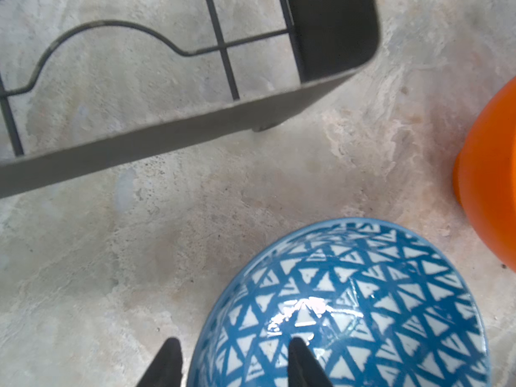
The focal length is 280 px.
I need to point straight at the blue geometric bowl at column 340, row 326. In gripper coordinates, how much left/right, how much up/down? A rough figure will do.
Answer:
You'd move 6 centimetres to the right and 4 centimetres down.
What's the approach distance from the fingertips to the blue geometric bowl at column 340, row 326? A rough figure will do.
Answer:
4 centimetres more.
